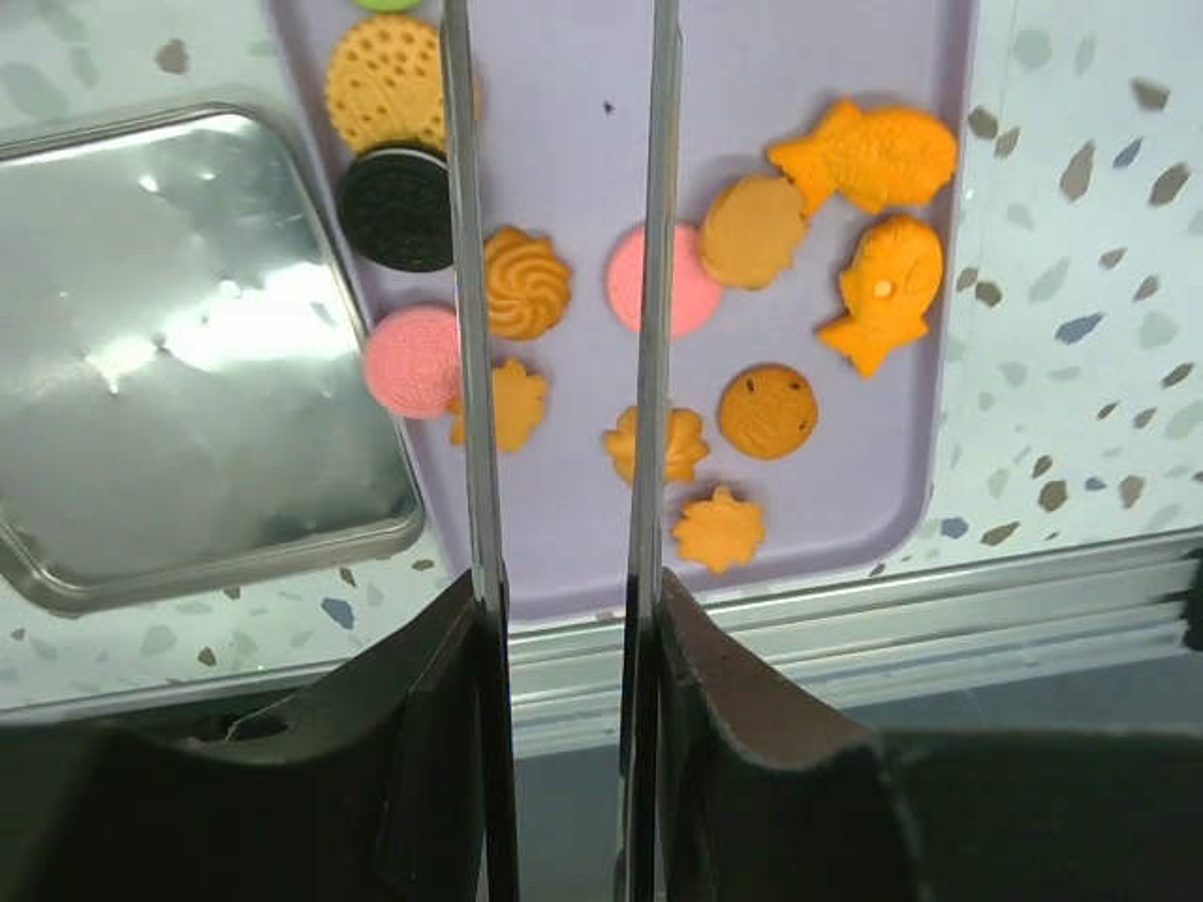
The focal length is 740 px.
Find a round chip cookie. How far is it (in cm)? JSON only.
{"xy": [765, 408], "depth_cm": 30.4}
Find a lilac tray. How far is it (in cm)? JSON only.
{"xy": [561, 66], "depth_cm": 24.0}
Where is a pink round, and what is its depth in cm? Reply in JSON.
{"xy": [410, 356], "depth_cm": 27.1}
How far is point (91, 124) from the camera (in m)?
0.239
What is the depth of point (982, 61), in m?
0.253
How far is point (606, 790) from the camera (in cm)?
43.7
